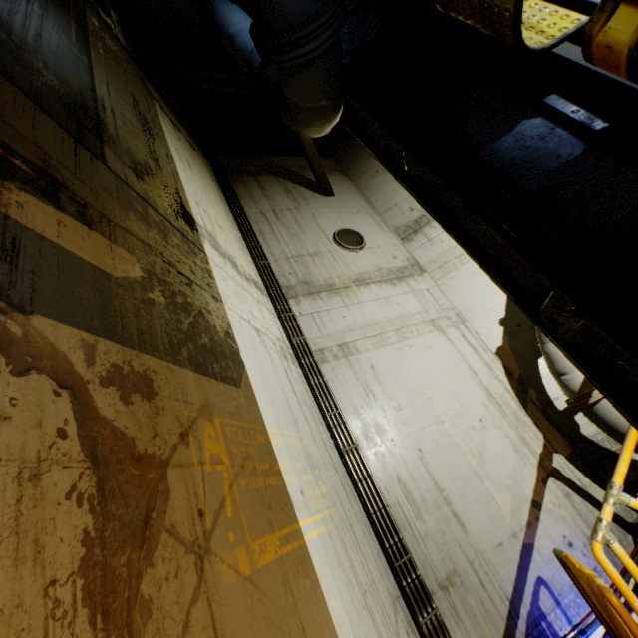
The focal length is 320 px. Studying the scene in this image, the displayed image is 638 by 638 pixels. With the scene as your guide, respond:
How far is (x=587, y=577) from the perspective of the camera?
9.95 feet

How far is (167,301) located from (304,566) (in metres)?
2.22

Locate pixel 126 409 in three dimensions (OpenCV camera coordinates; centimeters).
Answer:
(-97, 45, 160)

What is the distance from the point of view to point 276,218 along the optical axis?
7852 millimetres

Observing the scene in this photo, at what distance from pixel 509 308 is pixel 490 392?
2034 mm

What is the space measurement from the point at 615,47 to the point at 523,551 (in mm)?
5562

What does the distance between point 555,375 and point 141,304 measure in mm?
6032

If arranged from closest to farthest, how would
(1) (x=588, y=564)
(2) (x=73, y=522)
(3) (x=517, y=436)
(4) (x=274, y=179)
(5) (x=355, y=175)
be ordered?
1. (2) (x=73, y=522)
2. (1) (x=588, y=564)
3. (3) (x=517, y=436)
4. (4) (x=274, y=179)
5. (5) (x=355, y=175)

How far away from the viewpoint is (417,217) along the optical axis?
8.55 meters

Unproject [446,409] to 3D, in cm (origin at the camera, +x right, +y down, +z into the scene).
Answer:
(220, 156, 552)

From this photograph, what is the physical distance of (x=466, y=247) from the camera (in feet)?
6.45

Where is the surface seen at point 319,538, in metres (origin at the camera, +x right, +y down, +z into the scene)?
(0.00, 1.86, 2.69)

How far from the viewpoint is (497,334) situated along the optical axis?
22.1 ft

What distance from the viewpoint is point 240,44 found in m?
3.99

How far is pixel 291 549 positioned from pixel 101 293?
6.93ft

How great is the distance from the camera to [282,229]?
763cm

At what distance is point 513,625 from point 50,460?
532 cm

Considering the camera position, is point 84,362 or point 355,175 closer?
point 84,362

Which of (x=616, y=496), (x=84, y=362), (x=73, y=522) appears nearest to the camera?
(x=73, y=522)

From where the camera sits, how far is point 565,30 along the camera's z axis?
152cm

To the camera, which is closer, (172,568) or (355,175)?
(172,568)

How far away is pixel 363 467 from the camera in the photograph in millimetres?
4551
